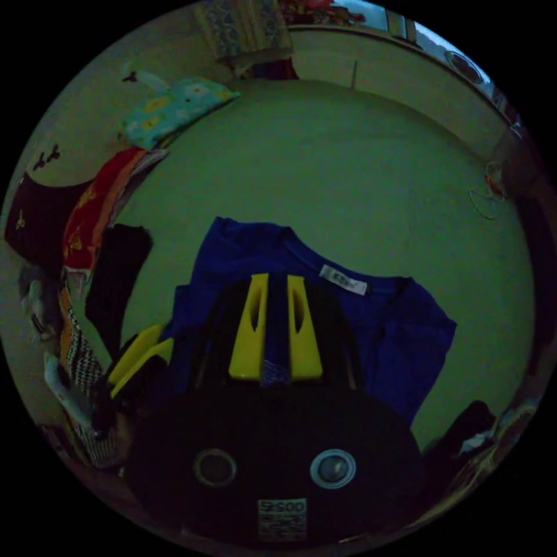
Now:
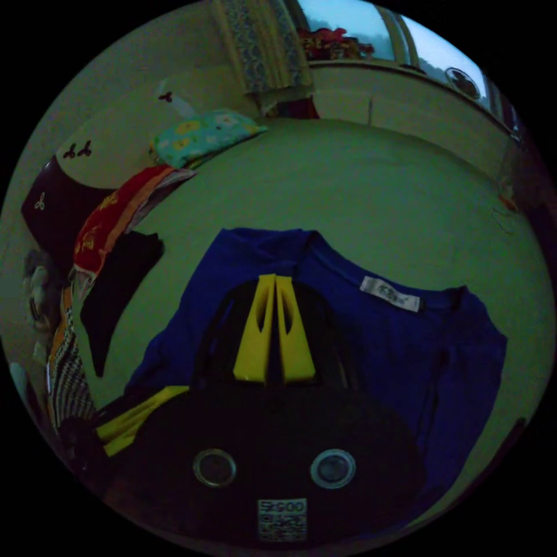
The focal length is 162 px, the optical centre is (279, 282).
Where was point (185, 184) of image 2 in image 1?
[159, 166]
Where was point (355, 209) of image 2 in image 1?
[323, 194]
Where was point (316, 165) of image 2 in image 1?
[290, 140]
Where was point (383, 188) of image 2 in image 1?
[356, 169]
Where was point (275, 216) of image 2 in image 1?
[248, 205]
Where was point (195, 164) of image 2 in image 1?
[167, 141]
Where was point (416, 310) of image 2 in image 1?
[363, 293]
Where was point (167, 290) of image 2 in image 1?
[163, 282]
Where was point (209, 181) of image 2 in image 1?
[183, 162]
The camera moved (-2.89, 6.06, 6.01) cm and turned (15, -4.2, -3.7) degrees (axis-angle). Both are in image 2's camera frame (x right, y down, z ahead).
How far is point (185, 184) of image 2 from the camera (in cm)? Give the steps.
Match in image 1: (159, 166)
Lens distortion: too large to triangulate
Depth by eye ≈ 67.4 cm
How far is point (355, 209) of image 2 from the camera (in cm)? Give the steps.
Match in image 1: (323, 194)
Lens distortion: too large to triangulate
Depth by eye ≈ 33.2 cm
